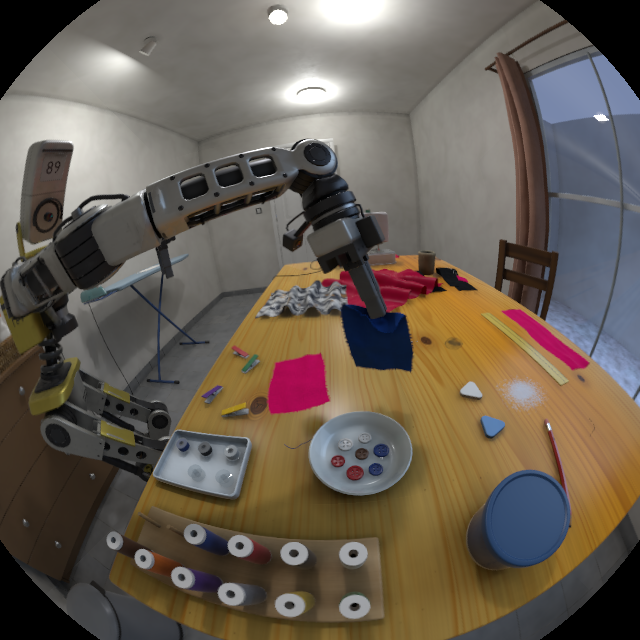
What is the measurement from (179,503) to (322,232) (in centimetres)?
36.3

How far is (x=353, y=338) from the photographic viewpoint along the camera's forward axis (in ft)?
1.133

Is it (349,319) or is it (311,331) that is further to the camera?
(311,331)

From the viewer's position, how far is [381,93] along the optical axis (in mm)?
1682

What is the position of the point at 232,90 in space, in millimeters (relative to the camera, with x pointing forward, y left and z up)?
(1358, 842, 2210)

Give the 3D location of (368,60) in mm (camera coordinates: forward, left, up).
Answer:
(1069, -414, 2215)

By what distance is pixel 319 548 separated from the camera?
0.466 ft

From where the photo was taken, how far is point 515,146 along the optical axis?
29.46 inches

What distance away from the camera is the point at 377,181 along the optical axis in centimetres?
267.4

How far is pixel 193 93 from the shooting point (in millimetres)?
1194

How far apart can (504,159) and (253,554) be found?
2.071 m

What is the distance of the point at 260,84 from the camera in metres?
1.366

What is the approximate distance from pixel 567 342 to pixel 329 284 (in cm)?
77.0

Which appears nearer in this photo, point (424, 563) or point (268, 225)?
point (424, 563)

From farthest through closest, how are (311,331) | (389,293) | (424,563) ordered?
1. (389,293)
2. (311,331)
3. (424,563)

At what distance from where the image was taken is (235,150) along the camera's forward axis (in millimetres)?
2491

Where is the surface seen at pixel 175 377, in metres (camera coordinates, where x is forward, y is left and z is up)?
(1.657, 1.206, -0.480)

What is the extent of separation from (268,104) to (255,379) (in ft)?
9.760

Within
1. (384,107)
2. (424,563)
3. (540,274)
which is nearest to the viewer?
(424,563)

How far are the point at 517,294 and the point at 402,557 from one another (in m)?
1.526

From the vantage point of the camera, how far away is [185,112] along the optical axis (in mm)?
1482

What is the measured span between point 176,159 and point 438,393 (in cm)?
331.6

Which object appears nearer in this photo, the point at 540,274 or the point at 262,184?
the point at 262,184
